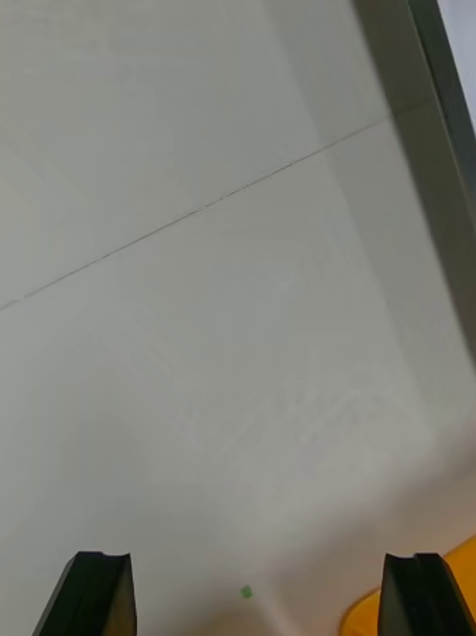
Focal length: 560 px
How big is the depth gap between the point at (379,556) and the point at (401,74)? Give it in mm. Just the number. 77
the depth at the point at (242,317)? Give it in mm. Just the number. 247
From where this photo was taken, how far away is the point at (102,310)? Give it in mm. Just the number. 231
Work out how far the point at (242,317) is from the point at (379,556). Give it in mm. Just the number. 170
